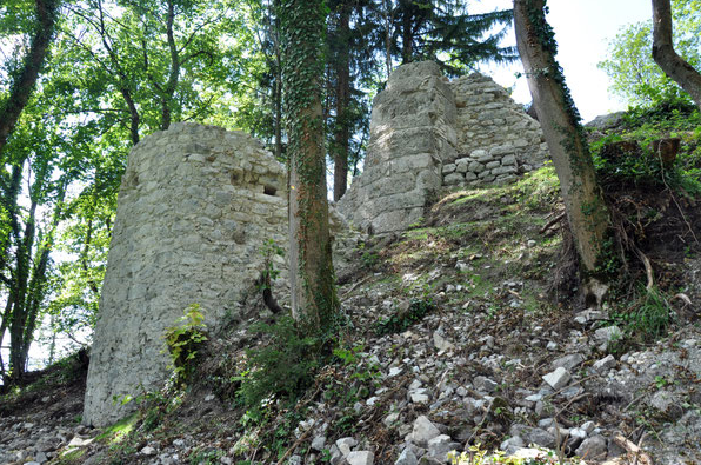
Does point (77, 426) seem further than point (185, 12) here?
No

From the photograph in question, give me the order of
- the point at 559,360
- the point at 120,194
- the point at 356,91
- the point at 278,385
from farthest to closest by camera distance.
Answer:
the point at 356,91 > the point at 120,194 > the point at 278,385 > the point at 559,360

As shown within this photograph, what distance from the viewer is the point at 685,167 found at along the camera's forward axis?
4.95 metres

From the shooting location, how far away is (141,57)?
13.2 m

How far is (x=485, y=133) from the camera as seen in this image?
30.7ft

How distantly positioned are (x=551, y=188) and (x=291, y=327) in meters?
4.21

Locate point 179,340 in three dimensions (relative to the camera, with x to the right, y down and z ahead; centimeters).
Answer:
(-199, 126, 571)

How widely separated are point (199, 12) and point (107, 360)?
35.6ft

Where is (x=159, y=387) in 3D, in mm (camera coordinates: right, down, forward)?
(-2230, 1811, 5730)

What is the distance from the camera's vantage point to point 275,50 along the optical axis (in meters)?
12.2

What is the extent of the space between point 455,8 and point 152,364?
1359 centimetres

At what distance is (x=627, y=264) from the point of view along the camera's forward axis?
3880mm

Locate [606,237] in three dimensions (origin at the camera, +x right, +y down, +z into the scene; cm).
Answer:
(211, 4, 406)

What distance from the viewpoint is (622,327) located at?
3494 millimetres

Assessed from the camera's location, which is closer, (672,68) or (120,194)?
(672,68)

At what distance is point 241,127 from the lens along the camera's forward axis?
15000mm

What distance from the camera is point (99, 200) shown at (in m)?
13.0

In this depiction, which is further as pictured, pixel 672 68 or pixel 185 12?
pixel 185 12

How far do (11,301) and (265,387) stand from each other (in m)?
10.8

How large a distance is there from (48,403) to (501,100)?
946 centimetres

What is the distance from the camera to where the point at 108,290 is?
6.90 meters

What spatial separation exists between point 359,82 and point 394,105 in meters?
6.83

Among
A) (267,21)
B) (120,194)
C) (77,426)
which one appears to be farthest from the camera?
(267,21)
